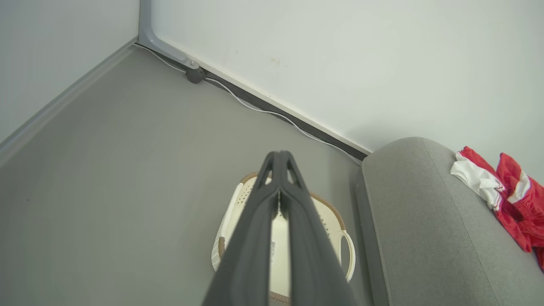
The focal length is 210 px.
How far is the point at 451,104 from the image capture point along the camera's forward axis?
647mm

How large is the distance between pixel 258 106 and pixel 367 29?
39.7 cm

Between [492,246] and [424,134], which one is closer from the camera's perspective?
[492,246]

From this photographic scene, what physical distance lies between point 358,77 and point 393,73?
3.81 inches

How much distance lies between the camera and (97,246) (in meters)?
0.35

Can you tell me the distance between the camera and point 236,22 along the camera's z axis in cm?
55.6

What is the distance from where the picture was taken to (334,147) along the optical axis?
843 millimetres

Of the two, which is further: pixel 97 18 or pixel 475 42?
pixel 475 42

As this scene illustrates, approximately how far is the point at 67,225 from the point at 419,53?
87.3 centimetres

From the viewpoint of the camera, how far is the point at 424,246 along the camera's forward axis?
0.43 metres

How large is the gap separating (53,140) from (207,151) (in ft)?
1.01

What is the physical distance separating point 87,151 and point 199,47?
1.323ft

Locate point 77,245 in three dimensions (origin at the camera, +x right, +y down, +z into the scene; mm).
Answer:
(-327, 166, 334)

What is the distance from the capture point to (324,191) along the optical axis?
0.69m

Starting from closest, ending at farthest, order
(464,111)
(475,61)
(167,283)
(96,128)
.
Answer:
1. (167,283)
2. (96,128)
3. (475,61)
4. (464,111)

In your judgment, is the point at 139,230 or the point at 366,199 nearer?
the point at 139,230

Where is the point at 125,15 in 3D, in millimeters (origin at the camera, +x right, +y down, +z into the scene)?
(-348, -314, 476)

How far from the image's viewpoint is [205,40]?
602mm

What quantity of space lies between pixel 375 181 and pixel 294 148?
0.27 metres

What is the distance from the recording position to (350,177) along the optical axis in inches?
31.03

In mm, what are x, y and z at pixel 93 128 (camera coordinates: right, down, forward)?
(-392, -41, 445)

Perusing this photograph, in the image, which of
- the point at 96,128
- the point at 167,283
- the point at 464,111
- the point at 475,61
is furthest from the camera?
the point at 464,111

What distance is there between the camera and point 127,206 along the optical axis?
1.314 ft
